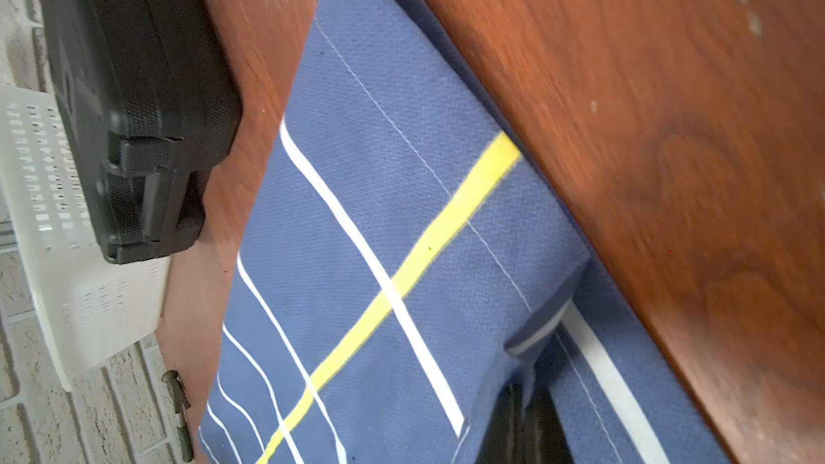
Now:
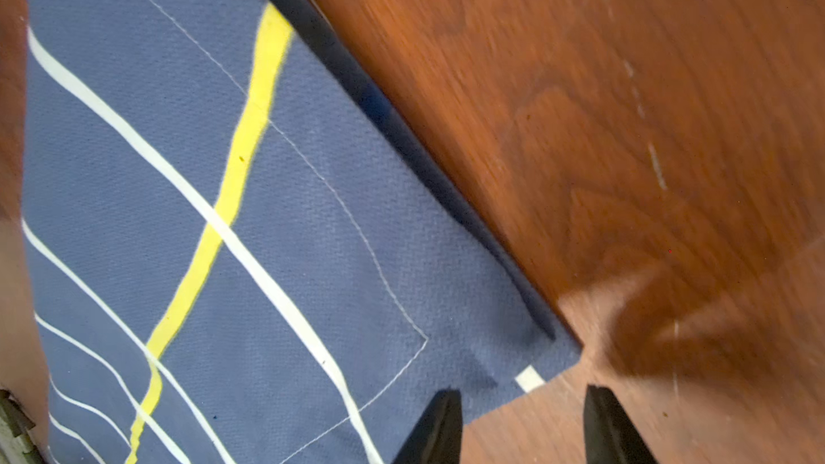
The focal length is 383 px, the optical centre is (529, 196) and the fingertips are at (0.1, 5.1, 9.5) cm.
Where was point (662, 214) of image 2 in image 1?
out of view
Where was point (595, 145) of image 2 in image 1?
[797, 339]
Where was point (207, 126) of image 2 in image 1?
[404, 215]
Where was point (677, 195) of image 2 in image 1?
out of view
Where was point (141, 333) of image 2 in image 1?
[308, 366]
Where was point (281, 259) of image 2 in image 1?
[443, 338]
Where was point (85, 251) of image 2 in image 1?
[273, 289]
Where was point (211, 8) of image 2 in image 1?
[440, 129]
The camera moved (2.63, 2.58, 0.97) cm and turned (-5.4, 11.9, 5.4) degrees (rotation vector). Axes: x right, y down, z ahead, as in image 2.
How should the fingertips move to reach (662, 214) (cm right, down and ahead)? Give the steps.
In image 1: out of view, so can't triangulate
Estimated depth ≈ 8.3 cm
Right of the camera = (x − centre x) × depth ÷ focal length = (662 − 529) × 8.3 ÷ 383 = 2.9 cm
Down from the camera = (y − centre y) × depth ÷ focal length = (214 − 196) × 8.3 ÷ 383 = 0.4 cm
Offset = (right, down, depth) − fingertips = (2.9, 0.4, 8.3) − (0.1, 5.1, 9.5) = (2.8, -4.7, -1.2) cm
Is that point where the fingertips would close? no
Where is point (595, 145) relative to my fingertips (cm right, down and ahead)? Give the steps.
In image 1: (797, 339)
Lens distortion: small, but non-square pixels can throw off triangulation
Estimated depth ≈ 8.4 cm
Right of the camera = (x − centre x) × depth ÷ focal length = (595 − 529) × 8.4 ÷ 383 = 1.4 cm
Down from the camera = (y − centre y) × depth ÷ focal length = (145 − 196) × 8.4 ÷ 383 = -1.1 cm
Offset = (right, down, depth) − fingertips = (1.4, -1.1, 8.4) − (0.1, 5.1, 9.5) = (1.3, -6.2, -1.1) cm
Is that point where the fingertips would close? no
